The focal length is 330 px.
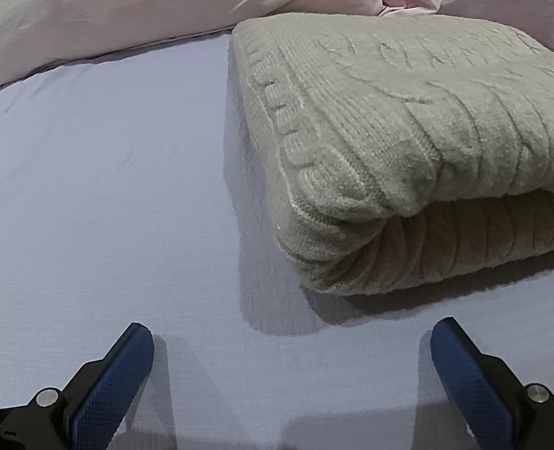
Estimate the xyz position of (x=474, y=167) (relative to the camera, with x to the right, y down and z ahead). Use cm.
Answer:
(5.7, -1.7, 8.3)

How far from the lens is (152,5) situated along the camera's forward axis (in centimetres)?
26.8

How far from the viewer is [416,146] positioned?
0.262 ft

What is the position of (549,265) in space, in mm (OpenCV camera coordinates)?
(140, 20, 128)

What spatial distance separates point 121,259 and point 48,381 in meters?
0.069

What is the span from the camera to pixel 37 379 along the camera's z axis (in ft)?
0.360

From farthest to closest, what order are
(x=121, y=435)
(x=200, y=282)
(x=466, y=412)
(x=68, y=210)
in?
(x=68, y=210) > (x=200, y=282) > (x=121, y=435) > (x=466, y=412)

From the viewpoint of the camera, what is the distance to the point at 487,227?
111 mm

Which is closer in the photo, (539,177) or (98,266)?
(539,177)

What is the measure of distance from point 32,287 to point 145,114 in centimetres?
14.6

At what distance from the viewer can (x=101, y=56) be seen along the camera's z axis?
1.026 feet

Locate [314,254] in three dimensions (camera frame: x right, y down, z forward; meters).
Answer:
(0.010, 0.008, 0.094)

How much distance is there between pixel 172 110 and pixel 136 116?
1.10 inches

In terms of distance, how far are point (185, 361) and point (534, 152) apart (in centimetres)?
14.5

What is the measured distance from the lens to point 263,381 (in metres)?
0.112

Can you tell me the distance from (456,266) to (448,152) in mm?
54

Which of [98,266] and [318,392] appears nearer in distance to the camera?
[318,392]

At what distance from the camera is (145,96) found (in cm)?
24.3

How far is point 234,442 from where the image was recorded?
0.098m

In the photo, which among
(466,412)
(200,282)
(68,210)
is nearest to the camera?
(466,412)

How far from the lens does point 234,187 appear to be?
0.171 meters
